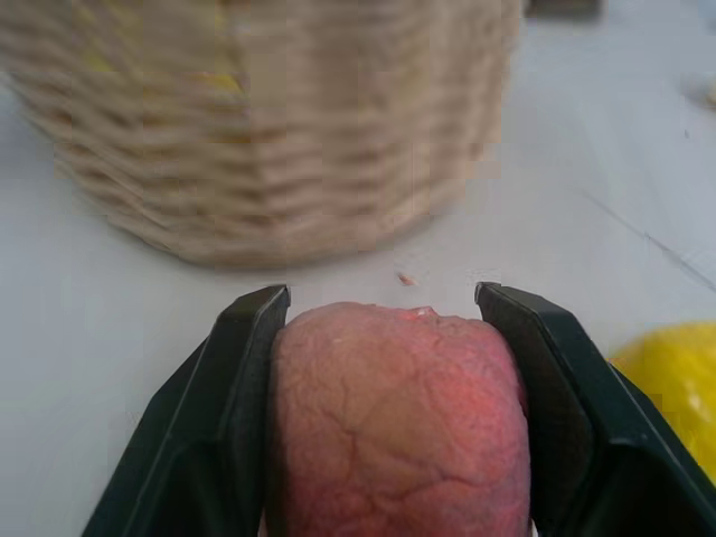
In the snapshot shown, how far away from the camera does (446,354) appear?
0.220 ft

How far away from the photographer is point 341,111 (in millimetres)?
126

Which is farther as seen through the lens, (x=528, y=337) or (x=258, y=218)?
(x=258, y=218)

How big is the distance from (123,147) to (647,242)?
0.225m

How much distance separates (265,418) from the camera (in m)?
0.068

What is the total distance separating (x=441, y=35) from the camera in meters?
0.123

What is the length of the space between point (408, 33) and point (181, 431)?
0.359 ft

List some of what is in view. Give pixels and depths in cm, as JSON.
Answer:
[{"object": "pink peach", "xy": [397, 420], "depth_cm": 5.9}]

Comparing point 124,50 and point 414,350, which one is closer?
point 414,350

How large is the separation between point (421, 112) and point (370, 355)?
3.89 inches

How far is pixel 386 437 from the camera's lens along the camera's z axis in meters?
0.058

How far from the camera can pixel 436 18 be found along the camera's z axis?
11.8cm

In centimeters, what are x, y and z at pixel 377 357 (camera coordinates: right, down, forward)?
(0.4, 1.3, 6.6)

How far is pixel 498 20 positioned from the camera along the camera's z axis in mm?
137

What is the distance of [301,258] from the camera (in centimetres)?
16.6

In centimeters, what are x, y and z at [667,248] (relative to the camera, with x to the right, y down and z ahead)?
(14.9, -0.9, 20.5)

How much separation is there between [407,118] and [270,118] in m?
0.044

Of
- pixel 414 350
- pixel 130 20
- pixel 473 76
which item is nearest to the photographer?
pixel 414 350
